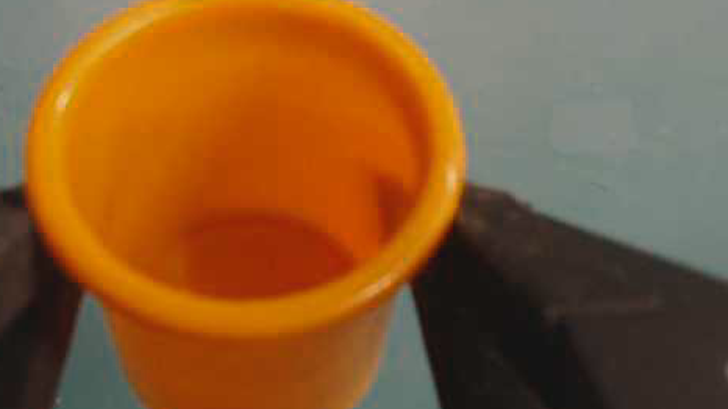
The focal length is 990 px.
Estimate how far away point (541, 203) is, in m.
0.275
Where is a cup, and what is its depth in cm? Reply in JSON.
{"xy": [247, 145], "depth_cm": 15.8}
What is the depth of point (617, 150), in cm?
28.3
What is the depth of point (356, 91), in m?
0.143
